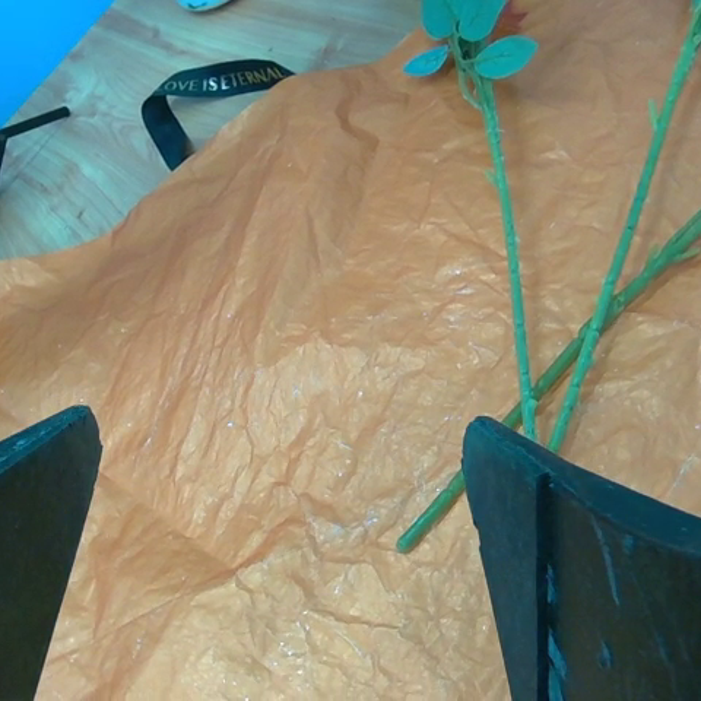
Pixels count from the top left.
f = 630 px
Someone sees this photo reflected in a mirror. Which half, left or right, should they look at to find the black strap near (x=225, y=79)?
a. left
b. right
b.
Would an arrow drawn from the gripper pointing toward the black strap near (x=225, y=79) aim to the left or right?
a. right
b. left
b.
